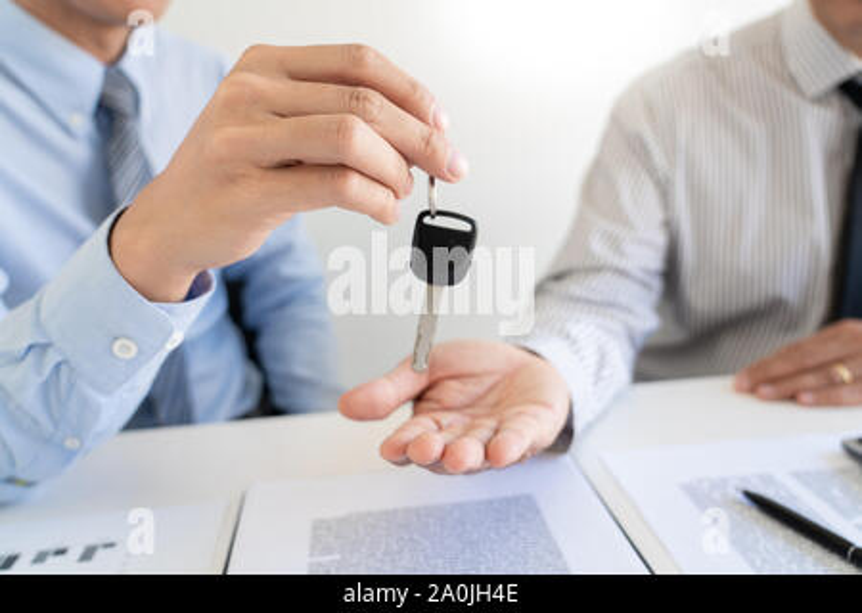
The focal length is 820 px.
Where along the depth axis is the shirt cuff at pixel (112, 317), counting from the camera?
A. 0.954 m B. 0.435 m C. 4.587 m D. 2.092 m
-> B
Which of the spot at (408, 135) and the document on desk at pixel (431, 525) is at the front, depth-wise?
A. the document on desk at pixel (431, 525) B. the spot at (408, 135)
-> B
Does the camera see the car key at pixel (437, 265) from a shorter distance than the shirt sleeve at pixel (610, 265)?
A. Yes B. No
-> A
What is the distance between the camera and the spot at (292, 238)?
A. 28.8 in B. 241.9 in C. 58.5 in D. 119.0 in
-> A
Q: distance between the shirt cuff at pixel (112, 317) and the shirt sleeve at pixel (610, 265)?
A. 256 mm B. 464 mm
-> B
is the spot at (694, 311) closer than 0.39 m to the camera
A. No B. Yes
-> A
